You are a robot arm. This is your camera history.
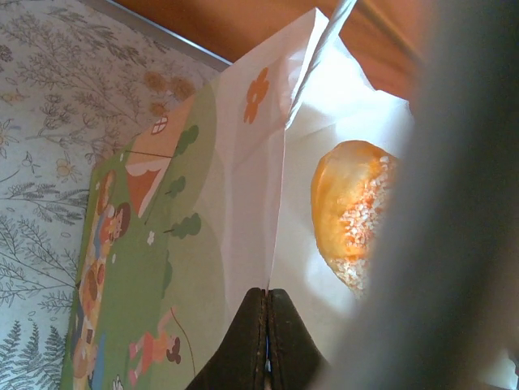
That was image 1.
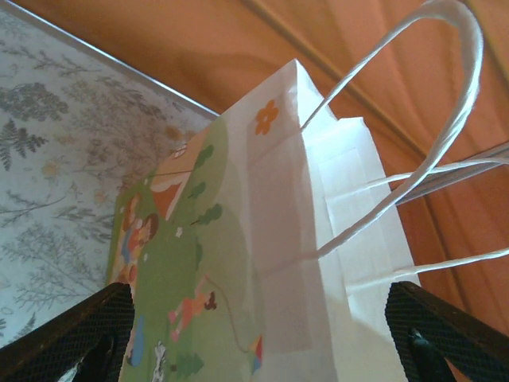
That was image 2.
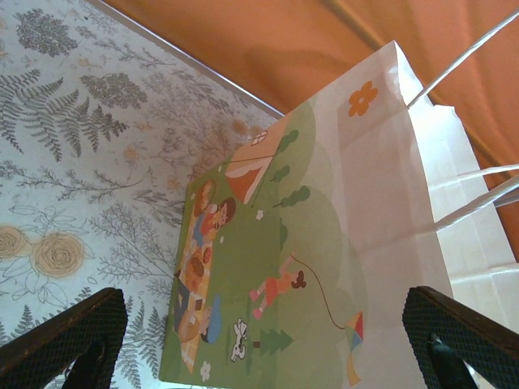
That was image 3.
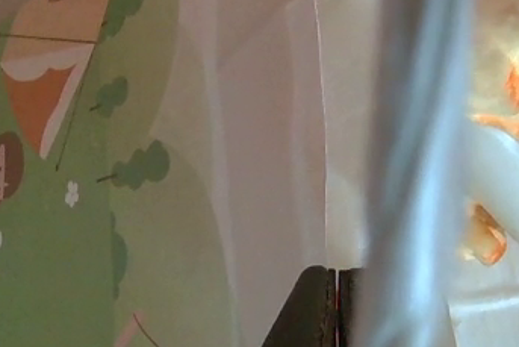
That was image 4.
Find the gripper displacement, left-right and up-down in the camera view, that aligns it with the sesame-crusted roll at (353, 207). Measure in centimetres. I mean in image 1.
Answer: Right by 3.6 cm, up by 0.9 cm.
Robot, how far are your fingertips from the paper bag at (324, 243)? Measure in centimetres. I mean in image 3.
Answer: 10.7 cm.
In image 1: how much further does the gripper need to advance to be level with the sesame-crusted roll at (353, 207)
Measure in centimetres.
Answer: 4.3 cm.
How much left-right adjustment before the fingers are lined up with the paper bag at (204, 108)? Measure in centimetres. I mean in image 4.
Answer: Left by 3.5 cm.
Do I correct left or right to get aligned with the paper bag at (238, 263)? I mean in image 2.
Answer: Left.
